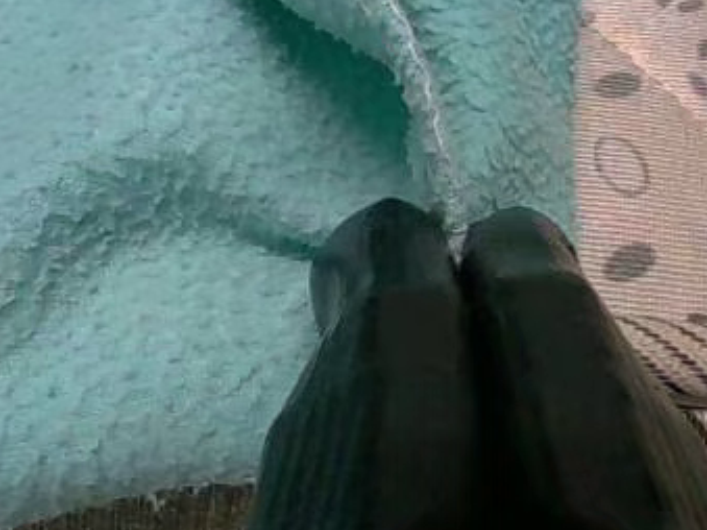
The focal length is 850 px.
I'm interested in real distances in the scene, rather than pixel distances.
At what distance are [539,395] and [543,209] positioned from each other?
5.1 cm

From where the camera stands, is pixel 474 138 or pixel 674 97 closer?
pixel 474 138

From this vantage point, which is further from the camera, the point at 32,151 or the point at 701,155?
the point at 701,155

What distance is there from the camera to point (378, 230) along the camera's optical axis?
0.085 m

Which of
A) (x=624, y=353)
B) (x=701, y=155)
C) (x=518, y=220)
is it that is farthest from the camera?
(x=701, y=155)

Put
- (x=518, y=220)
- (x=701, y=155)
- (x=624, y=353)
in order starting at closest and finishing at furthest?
1. (x=624, y=353)
2. (x=518, y=220)
3. (x=701, y=155)

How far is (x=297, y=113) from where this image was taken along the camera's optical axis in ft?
0.350

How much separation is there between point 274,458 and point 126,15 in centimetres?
6.5

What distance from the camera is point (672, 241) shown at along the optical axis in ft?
0.386

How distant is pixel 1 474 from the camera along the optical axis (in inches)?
3.69

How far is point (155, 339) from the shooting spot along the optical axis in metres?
0.098

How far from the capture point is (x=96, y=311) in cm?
9.9

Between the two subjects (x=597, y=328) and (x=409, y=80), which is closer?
(x=597, y=328)

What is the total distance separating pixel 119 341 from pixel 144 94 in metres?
0.029

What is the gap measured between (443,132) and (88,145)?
0.041m

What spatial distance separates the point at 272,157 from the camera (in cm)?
10.5

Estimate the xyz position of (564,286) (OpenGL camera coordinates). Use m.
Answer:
(0.018, -0.002, -0.074)

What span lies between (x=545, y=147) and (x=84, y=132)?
5.9 centimetres

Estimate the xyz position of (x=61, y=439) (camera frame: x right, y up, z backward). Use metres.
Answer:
(-0.031, -0.018, -0.094)

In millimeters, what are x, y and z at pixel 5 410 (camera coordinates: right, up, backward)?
(-37, -15, -94)

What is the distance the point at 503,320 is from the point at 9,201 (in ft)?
0.196

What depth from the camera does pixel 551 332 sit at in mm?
69

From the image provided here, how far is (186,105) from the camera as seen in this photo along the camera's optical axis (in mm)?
104
